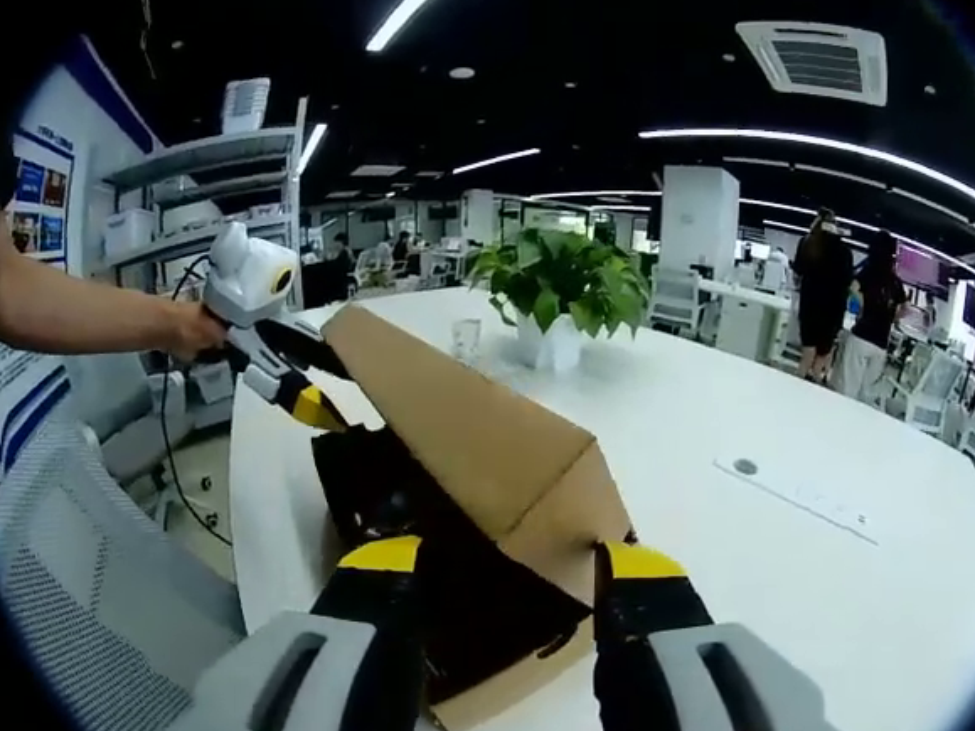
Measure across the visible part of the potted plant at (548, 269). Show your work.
True size ≈ 24.6 cm
Opposite edges: (522, 231), (595, 336)
Apparent size = √((595 - 522)² + (336 - 231)²) = 128 px
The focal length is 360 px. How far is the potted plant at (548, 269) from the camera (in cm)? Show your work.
Distance = focal length × true size / apparent size = 360 × 24.6 / 128 = 69.2 cm
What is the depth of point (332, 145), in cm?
366.8
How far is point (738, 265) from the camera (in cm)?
479.4
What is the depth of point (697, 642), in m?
0.05
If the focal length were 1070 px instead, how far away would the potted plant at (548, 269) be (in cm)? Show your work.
Distance = focal length × true size / apparent size = 1070 × 24.6 / 128 = 205.6 cm
